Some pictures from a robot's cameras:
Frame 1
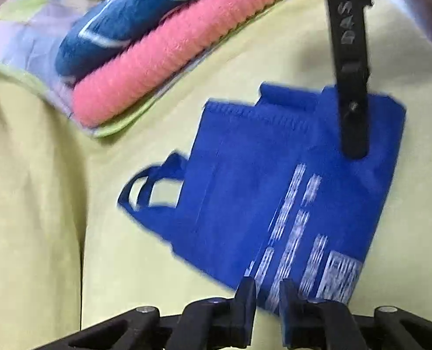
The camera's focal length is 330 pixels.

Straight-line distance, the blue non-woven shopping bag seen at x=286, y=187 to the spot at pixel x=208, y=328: 6.1 inches.
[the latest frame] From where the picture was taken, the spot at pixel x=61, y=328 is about 15.9 inches away.
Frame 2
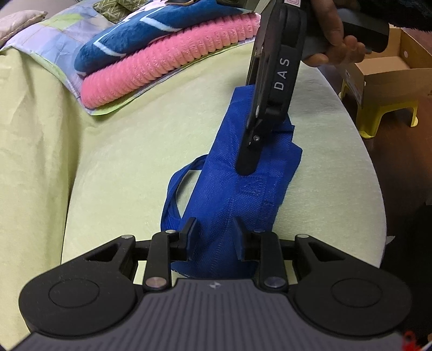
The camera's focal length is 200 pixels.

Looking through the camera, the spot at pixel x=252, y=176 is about 6.0 inches away.
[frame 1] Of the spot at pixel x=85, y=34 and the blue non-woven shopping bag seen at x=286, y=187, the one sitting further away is the spot at pixel x=85, y=34.
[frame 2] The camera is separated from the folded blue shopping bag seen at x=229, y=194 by 5.9 inches.
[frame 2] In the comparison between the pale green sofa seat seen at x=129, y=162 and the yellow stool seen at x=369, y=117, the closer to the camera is the pale green sofa seat.
